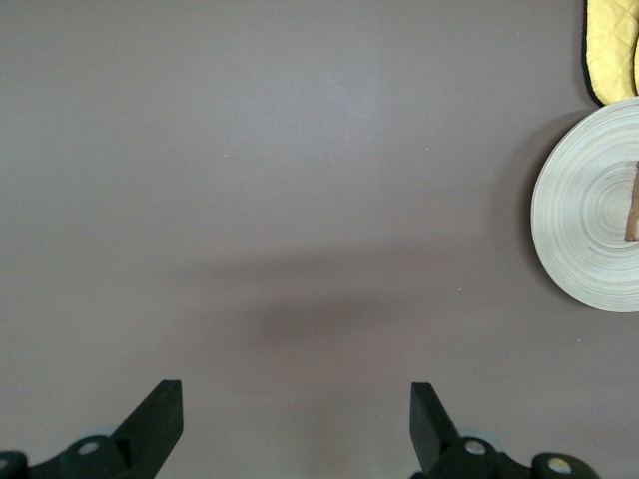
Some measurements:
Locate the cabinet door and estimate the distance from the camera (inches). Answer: The camera can't see the cabinet door from here.
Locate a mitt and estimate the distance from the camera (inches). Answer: <614, 45>, 19.7 in
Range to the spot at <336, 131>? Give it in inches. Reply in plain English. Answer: Relative to the camera, the spot at <336, 131> sits at a depth of 20.9 in.
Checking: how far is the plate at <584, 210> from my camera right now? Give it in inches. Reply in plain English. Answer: In camera coordinates, the plate at <584, 210> has a depth of 21.4 in.
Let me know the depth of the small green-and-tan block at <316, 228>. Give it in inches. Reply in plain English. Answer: I can't tell, because I don't see any small green-and-tan block.
